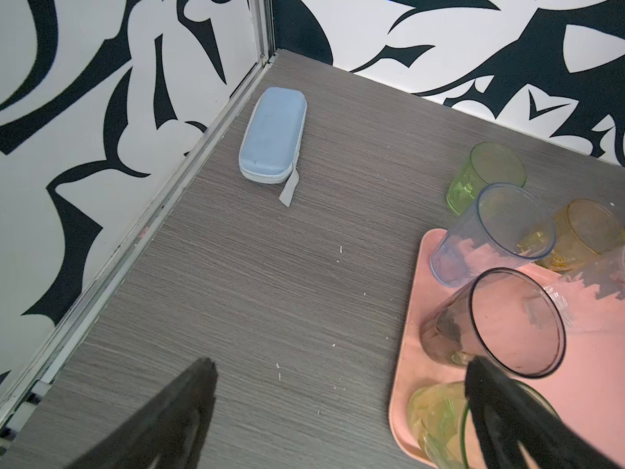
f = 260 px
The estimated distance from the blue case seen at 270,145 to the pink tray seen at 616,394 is 22.3 in.
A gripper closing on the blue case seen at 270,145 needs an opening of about 3.3 in.
